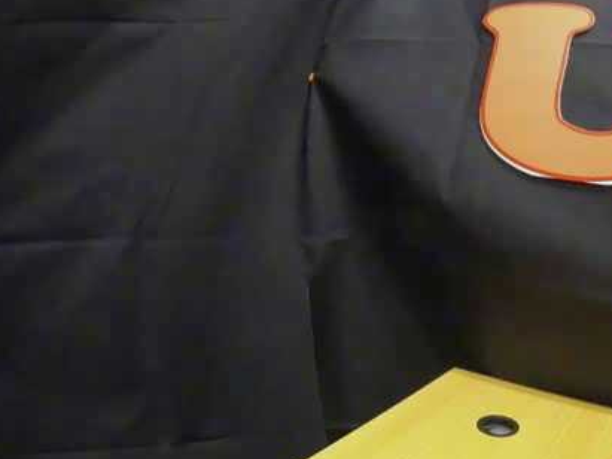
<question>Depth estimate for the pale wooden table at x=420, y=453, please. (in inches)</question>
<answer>Estimated at 16.7 inches.</answer>
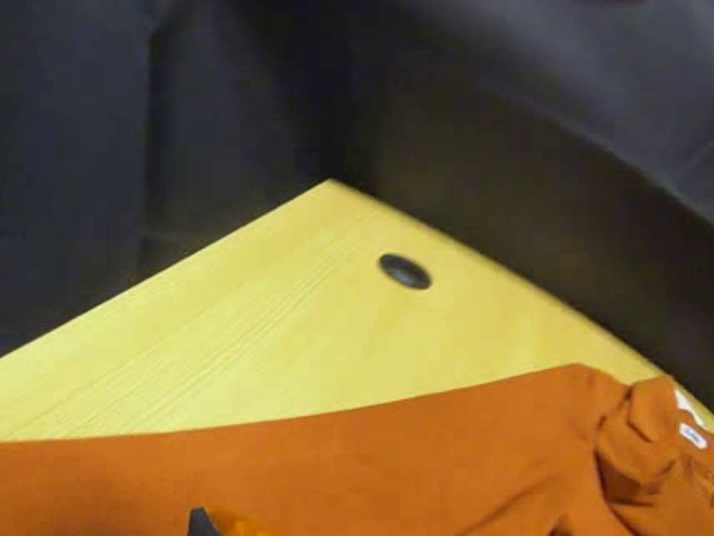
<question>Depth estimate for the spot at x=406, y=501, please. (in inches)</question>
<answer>Estimated at 9.8 inches.</answer>
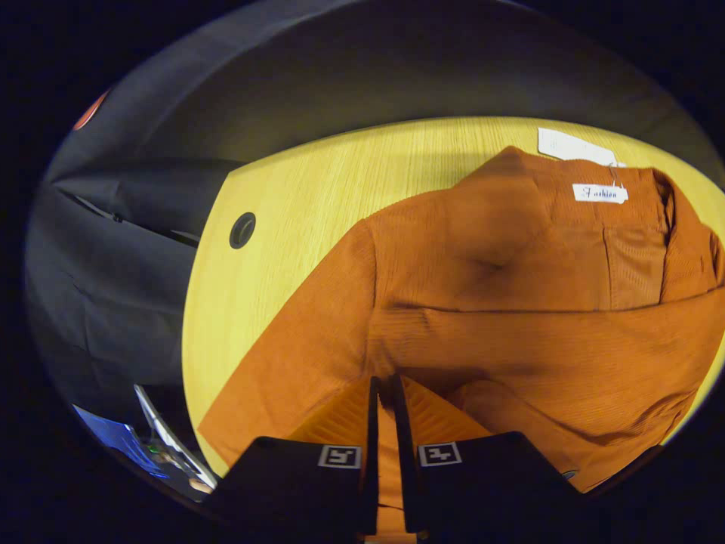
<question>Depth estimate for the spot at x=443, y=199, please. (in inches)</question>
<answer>Estimated at 7.0 inches.</answer>
